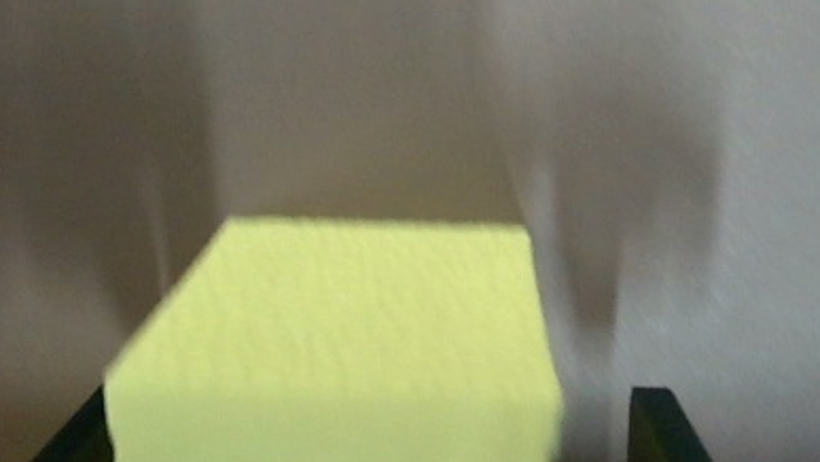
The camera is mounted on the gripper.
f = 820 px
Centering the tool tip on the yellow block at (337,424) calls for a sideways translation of 0.3 cm to the left.
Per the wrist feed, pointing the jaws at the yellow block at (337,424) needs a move up.
